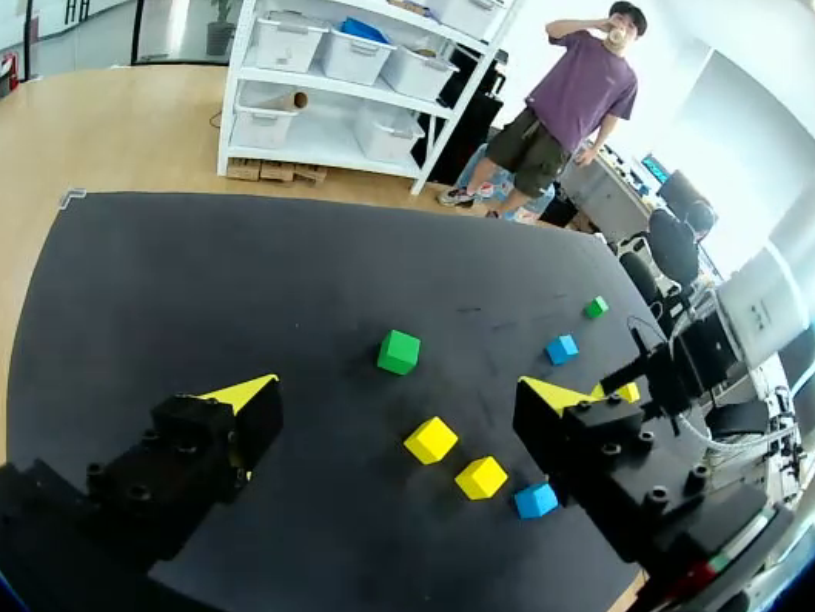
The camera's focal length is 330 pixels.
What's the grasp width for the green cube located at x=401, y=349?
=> Probably around 3.5 cm.
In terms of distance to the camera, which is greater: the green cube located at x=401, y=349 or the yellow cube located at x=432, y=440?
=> The green cube, I'd say.
